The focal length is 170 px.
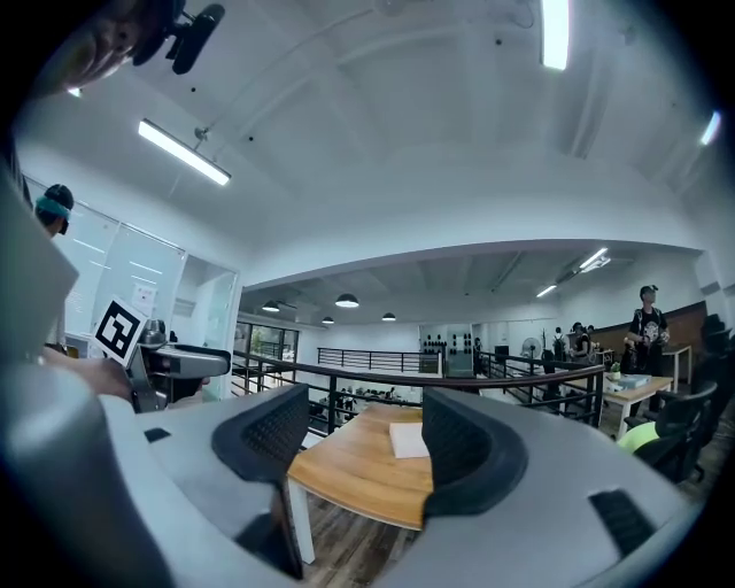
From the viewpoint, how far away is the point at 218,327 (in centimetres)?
246.3

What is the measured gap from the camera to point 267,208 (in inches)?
106.27

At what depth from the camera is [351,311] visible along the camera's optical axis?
7.875m

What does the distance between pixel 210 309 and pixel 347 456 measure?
370.8 centimetres

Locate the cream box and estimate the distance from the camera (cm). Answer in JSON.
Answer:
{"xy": [408, 439], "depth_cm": 67.6}

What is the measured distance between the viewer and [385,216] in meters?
1.824

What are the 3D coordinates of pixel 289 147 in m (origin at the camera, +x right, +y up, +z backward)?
(-1.029, 2.068, -1.763)

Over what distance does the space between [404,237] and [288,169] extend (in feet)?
6.731

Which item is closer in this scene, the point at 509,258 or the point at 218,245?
the point at 218,245

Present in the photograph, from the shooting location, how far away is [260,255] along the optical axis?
2774 millimetres

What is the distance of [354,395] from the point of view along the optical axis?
5.159ft

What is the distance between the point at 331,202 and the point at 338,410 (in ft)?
8.660

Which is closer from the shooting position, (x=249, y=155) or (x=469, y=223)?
(x=469, y=223)

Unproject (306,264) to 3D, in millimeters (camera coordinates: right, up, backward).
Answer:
(-783, 478, -2148)

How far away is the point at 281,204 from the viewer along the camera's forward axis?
267.8 cm

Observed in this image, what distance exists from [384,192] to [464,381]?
2.179 metres

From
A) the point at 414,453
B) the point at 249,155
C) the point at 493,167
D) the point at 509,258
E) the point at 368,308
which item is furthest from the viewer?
the point at 368,308

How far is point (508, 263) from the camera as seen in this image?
13.288 ft
